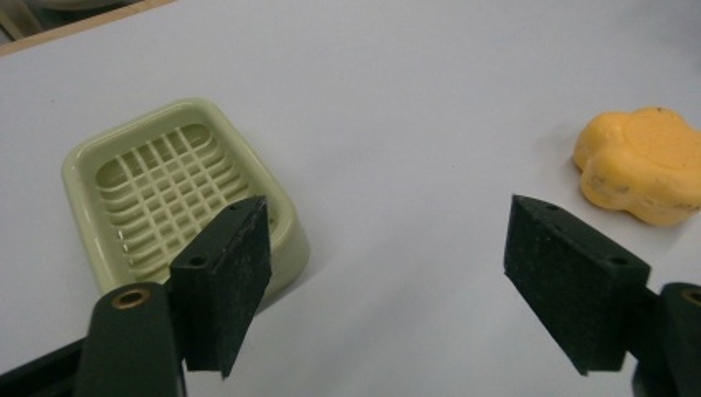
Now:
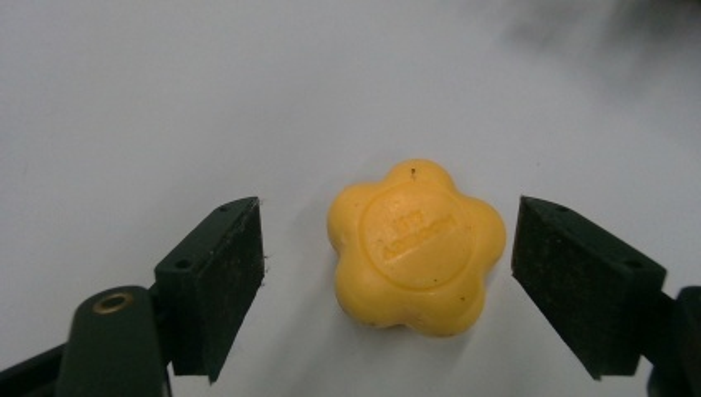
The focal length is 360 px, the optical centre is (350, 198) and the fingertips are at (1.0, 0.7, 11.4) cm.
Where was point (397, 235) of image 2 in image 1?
[652, 138]
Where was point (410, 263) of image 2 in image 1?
[663, 153]
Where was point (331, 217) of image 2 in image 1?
[594, 125]
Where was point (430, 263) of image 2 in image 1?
[679, 155]
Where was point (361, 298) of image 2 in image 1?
[626, 164]
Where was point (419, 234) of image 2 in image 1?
[668, 140]
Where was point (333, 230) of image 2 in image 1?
[595, 133]
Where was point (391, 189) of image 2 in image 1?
[644, 116]
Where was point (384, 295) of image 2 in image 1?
[643, 167]
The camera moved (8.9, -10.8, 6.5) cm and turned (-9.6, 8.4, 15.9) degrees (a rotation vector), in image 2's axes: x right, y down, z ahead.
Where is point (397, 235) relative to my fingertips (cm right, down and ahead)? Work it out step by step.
In image 1: (652, 138)
Lens distortion: small
With the camera's turn undone = (652, 138) rotated by (9.6, -8.4, -15.9) degrees = (552, 12)
Shift in y = 12 − 235 = -223 px
Pixels from centre = 12 − 198 = -186 px
Depth = (focal length × move down − pixels from centre × move ahead) ÷ shift = (360 × (-10.8) − (-186) × 6.5) ÷ (-223) = (-3888 − (-1209)) ÷ (-223) = -2679 ÷ (-223) = 12.0 cm
Right of the camera = (x − centre x) × depth ÷ focal length = (397 − 350) × 12.0 ÷ 360 = 1.6 cm
Down from the camera = (y − centre y) × depth ÷ focal length = (235 − 198) × 12.0 ÷ 360 = 1.2 cm
Offset = (right, down, depth) − fingertips = (1.6, 1.2, 12.0) − (1.0, 0.7, 11.4) = (0.6, 0.5, 0.6) cm
Between the fingers? yes
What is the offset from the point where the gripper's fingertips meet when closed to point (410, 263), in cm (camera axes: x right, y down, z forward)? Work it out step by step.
In image 1: (663, 153)
Lens distortion: small
With the camera's turn undone = (663, 153) rotated by (9.6, -8.4, -15.9) degrees = (564, 25)
Shift in y = 25 − 263 = -238 px
Pixels from centre = 25 − 198 = -173 px
Depth = (focal length × move down − pixels from centre × move ahead) ÷ shift = (360 × (-10.8) − (-173) × 6.5) ÷ (-238) = (-3888 − (-1124.5)) ÷ (-238) = -2763.5 ÷ (-238) = 11.6 cm
Right of the camera = (x − centre x) × depth ÷ focal length = (410 − 350) × 11.6 ÷ 360 = 1.9 cm
Down from the camera = (y − centre y) × depth ÷ focal length = (263 − 198) × 11.6 ÷ 360 = 2.1 cm
Offset = (right, down, depth) − fingertips = (1.9, 2.1, 11.6) − (1.0, 0.7, 11.4) = (0.9, 1.4, 0.2) cm
Between the fingers? maybe
